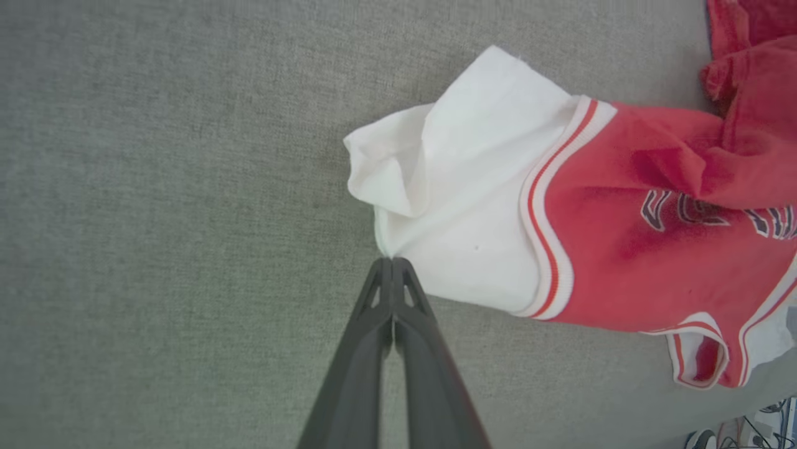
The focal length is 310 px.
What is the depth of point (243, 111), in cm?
11.8
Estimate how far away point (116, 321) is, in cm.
10.9
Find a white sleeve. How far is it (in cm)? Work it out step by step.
Pixel: (448, 206)
Edges: (344, 144), (522, 184)
Span in the image = √((522 - 344)² + (184 - 144)²) = 182 px
Actual span ≈ 8.0 cm
Distance from the camera = focal length · actual span / span in the image = 310 · 8.0 / 182 = 13.6 cm
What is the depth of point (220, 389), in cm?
12.2
